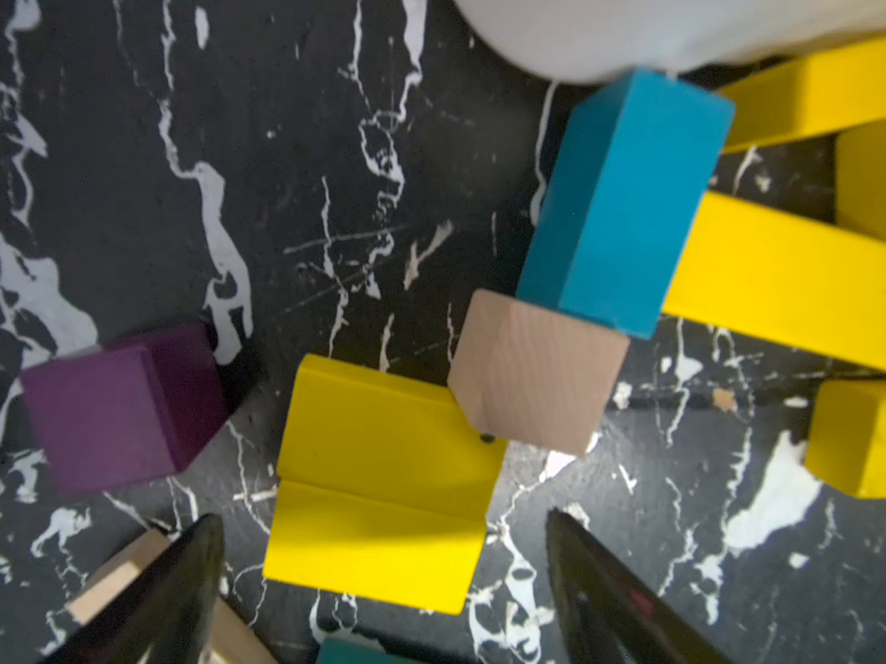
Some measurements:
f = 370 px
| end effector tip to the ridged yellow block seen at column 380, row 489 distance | 11mm |
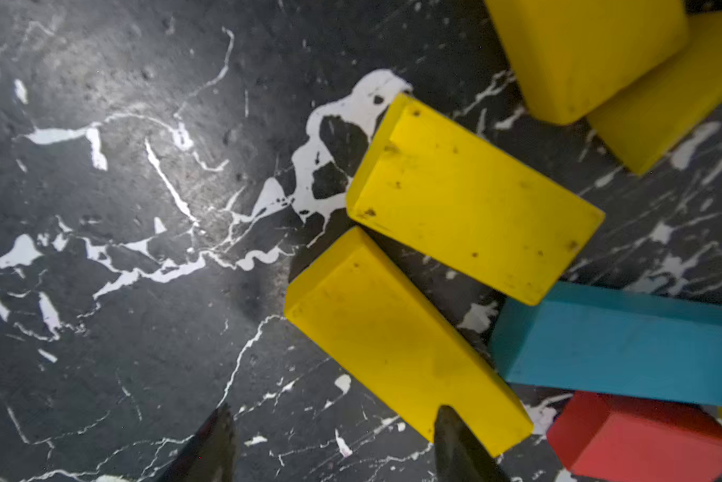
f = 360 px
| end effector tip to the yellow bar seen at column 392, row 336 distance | 27mm |
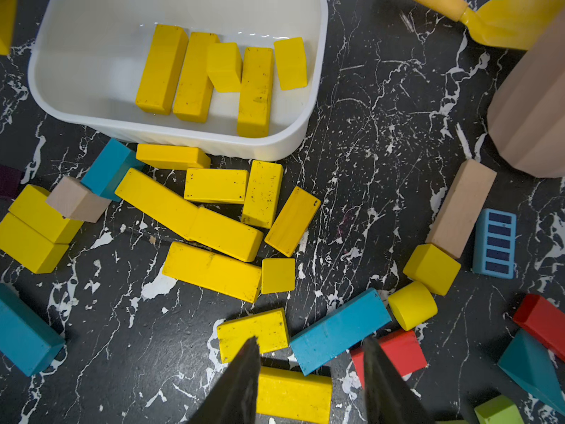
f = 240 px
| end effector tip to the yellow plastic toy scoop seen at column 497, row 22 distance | 362mm |
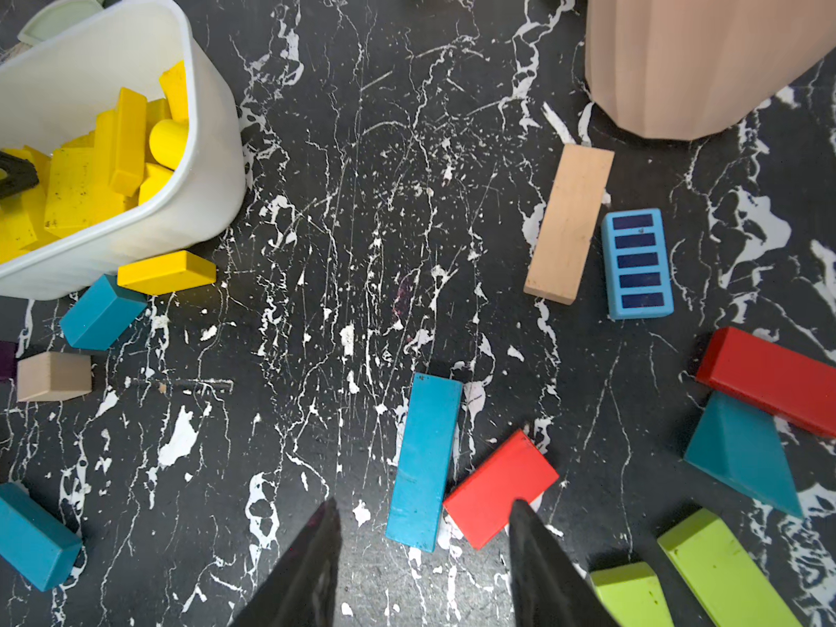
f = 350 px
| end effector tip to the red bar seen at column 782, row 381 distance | 195mm |
